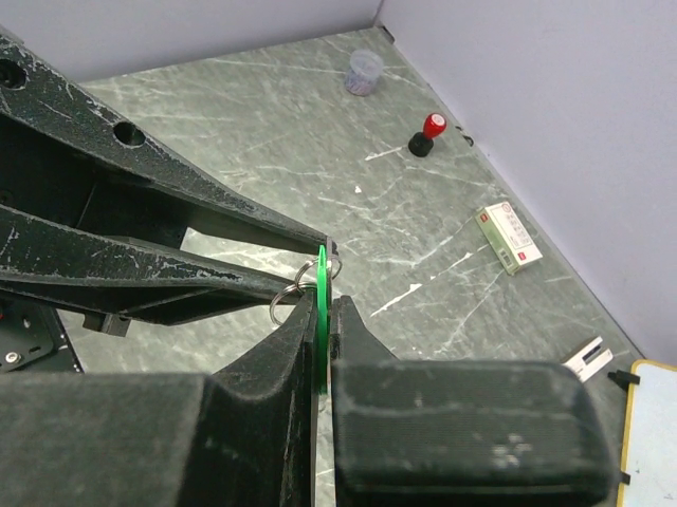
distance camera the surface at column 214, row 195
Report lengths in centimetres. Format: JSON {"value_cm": 14.4}
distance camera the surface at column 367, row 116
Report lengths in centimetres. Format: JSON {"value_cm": 74.1}
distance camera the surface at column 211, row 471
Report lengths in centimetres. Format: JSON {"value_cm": 3.3}
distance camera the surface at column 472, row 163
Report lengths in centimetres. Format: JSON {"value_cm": 77.0}
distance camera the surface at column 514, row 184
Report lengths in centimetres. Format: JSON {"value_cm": 78.4}
